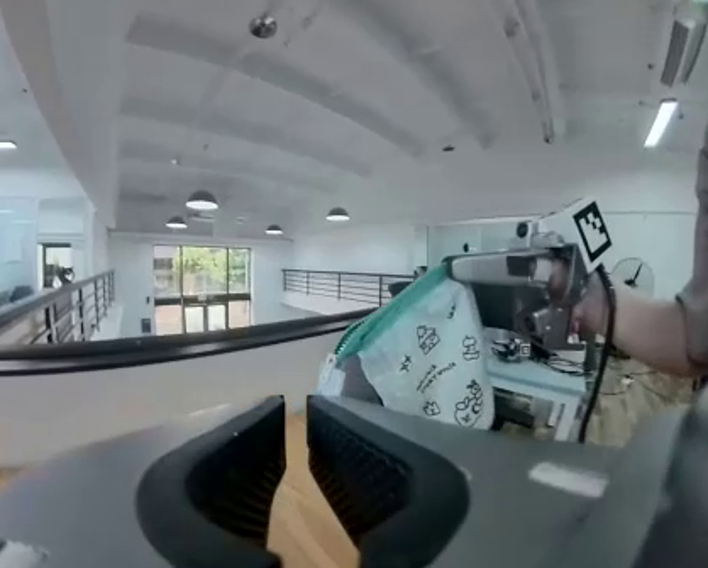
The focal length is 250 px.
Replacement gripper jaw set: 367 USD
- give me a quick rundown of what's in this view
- A bright white upper-level space with railings, hanging dome lights and a large window at the far end. Black gripper jaws are at the bottom, and on the right someone's arm is by a handheld device with a black-and-white square marker, next to a light pouch with small doodles and a green zipper edge. Behind that there's a table with cables and a fan.
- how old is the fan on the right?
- Can't tell from a photo.
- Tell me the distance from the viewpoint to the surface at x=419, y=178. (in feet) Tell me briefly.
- Somewhere near 19.4 ft.
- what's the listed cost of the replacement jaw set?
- It's listed at 367 USD.
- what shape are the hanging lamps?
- They're dome-shaped.
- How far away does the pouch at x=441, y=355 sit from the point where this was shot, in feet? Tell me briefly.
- Around 0.8 ft.
